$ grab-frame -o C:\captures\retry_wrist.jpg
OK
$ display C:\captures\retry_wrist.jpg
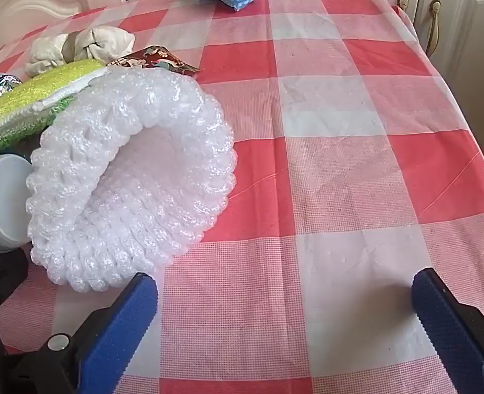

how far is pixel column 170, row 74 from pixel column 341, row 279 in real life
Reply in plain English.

Estimated: 3.7 in.

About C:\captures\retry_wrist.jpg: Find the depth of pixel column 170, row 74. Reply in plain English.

Somewhere near 3.7 in.

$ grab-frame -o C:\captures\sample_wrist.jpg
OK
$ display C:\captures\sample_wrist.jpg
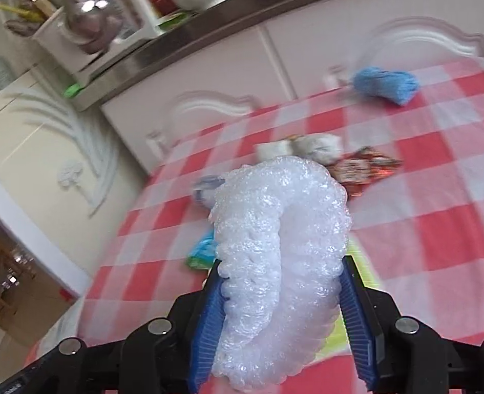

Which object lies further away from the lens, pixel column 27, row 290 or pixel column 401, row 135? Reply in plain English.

My answer is pixel column 27, row 290.

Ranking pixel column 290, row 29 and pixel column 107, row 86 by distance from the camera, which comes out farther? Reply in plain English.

Pixel column 107, row 86 lies farther out.

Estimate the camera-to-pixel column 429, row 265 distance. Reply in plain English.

The depth is 8.0 in.

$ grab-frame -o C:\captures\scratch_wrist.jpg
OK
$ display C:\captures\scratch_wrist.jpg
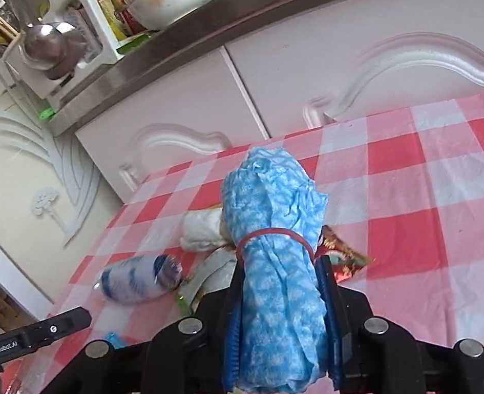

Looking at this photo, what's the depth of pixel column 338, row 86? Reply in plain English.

Close to 13.8 in.

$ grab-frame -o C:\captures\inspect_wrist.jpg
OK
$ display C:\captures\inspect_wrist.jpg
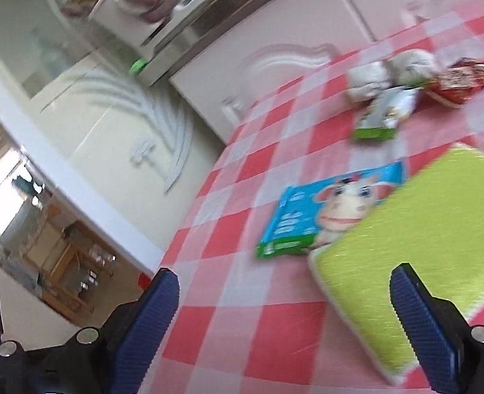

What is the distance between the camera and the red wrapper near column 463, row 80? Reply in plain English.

I'd estimate 7.8 in.

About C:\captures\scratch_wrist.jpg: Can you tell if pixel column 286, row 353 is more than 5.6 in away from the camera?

no

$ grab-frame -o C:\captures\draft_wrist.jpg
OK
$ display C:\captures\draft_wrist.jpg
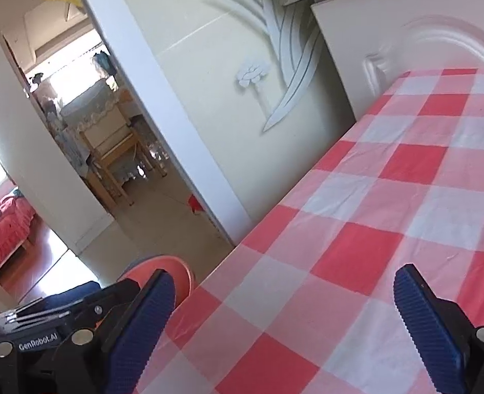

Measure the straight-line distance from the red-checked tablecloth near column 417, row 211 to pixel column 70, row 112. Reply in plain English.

Looks like 87.4 in.

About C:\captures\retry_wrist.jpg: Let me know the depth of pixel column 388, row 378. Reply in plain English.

Somewhere near 3.5 in.

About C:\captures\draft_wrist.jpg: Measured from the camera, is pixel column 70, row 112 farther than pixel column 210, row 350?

yes

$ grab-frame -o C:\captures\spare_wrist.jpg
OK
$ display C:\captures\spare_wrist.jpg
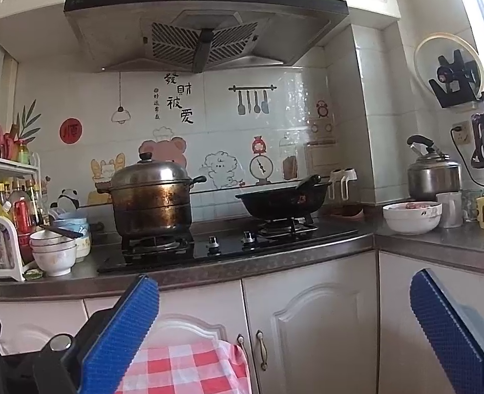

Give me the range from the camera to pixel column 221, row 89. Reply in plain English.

Roughly 50.6 in from the viewpoint.

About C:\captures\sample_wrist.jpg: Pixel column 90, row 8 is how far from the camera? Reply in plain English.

I'd estimate 16.5 in.

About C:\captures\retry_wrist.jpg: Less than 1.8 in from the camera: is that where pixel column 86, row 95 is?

no

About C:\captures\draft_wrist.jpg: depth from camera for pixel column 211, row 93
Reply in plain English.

About 20.0 in.

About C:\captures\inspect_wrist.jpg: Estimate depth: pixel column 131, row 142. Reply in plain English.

The depth is 25.7 in.

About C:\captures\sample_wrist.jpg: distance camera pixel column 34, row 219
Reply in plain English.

Around 21.5 in.

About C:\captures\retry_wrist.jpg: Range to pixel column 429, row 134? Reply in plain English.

It's about 5.9 in away.

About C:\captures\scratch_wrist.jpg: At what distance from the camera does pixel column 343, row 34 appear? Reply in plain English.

It's about 12.1 in away.

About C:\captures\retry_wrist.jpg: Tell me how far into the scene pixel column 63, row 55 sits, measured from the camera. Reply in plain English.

8.1 in, roughly.

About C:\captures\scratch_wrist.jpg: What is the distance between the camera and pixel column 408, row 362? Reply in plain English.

That's 2.3 in.

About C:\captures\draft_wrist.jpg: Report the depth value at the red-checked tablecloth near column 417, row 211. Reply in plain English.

8.5 in, roughly.

